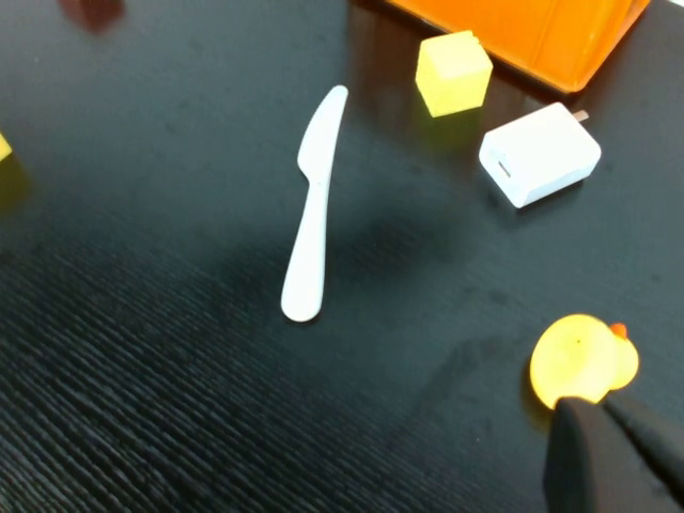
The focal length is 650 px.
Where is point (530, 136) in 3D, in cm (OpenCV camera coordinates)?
(11.7, -8.3, 40.0)

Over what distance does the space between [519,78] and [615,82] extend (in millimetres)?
67

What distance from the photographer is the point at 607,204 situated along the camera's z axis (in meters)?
0.41

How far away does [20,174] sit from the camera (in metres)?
0.41

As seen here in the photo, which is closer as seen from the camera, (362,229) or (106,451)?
(106,451)

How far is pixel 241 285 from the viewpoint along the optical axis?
0.38m

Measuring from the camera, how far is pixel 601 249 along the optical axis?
396mm

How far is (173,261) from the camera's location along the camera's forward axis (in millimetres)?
384

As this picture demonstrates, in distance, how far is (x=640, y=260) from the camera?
393 millimetres

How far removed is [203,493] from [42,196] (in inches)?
8.28

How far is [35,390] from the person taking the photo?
348 millimetres

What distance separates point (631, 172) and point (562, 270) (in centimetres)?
9.2

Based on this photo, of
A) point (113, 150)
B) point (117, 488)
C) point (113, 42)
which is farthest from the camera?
point (113, 42)

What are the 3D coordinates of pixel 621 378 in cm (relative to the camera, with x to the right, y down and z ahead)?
(14.5, 5.6, 33.8)

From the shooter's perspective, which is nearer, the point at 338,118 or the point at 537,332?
the point at 537,332

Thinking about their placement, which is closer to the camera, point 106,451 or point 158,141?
point 106,451

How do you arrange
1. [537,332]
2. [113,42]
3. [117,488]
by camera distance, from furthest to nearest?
1. [113,42]
2. [537,332]
3. [117,488]

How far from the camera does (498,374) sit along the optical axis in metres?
0.36

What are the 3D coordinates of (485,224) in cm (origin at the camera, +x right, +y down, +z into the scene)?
(9.0, -2.8, 40.2)

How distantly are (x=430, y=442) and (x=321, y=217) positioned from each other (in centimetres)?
14.9

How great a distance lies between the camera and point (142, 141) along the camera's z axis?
0.42 meters

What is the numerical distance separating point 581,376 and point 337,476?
131 mm
